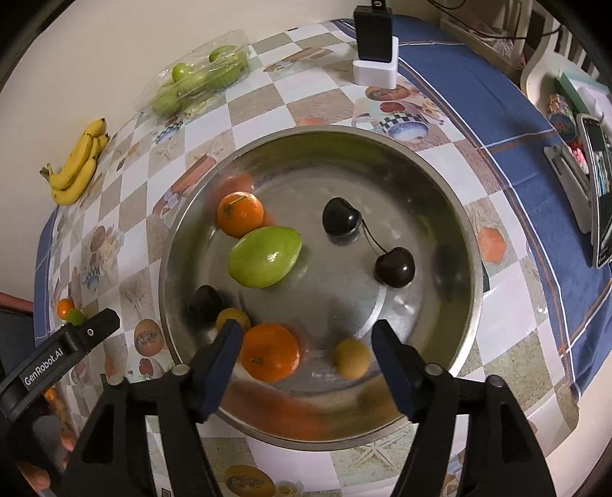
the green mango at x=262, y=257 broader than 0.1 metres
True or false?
false
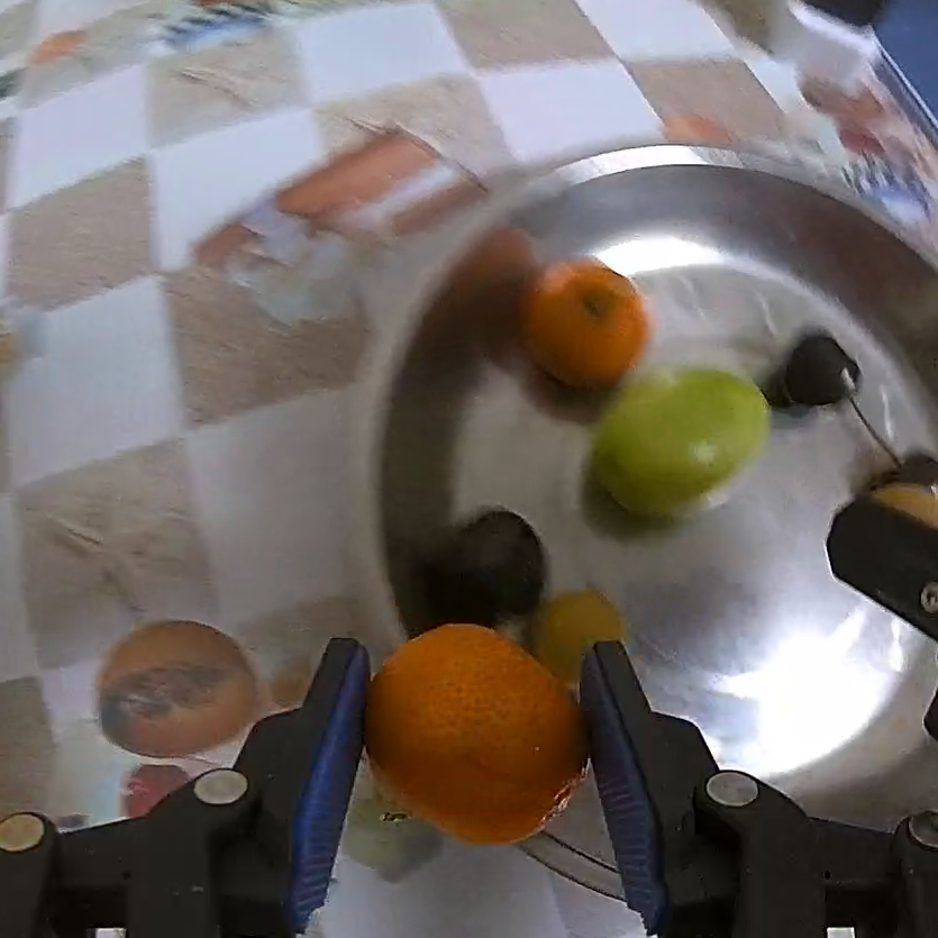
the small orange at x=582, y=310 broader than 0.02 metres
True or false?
true
